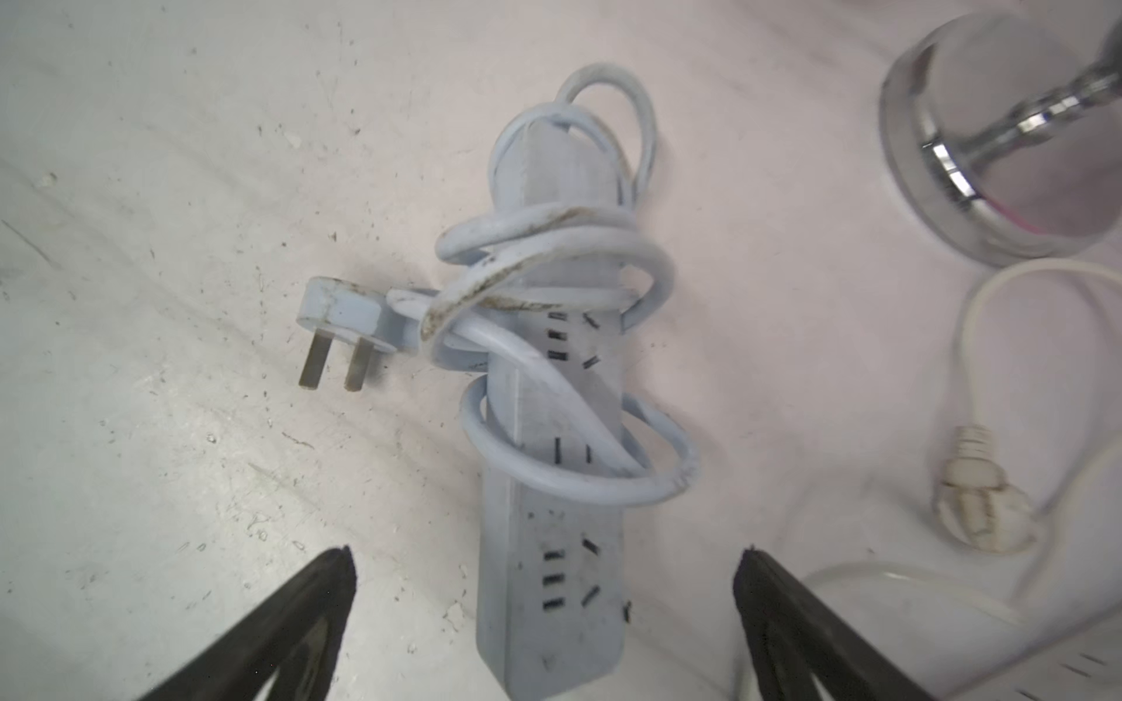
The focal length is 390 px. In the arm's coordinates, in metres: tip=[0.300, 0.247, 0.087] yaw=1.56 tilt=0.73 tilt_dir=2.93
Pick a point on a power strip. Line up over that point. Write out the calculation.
Power strip: pixel (522, 545)
Spot straight below the gripper: (535, 554)
Offset right in the image: about -0.004 m
Offset up in the image: about 0.002 m
Image right, in the arm's axes = (cos(yaw), sin(yaw)) = (cos(1.56), sin(1.56)) = (0.011, 1.000)
Image up, in the arm's axes = (-sin(yaw), cos(yaw)) = (-1.000, 0.011)
Move = offset right * image right + offset up * image up = -0.004 * (0.011, 1.000) + 0.002 * (-1.000, 0.011) = (-0.002, -0.004) m
Goal = tip + move = (0.300, 0.247) + (-0.002, -0.004) = (0.298, 0.243) m
Length of the move = sqrt((-0.002)^2 + (-0.004)^2) = 0.004 m
Lined up to begin with (within 0.02 m)? 0.004 < 0.02, so yes
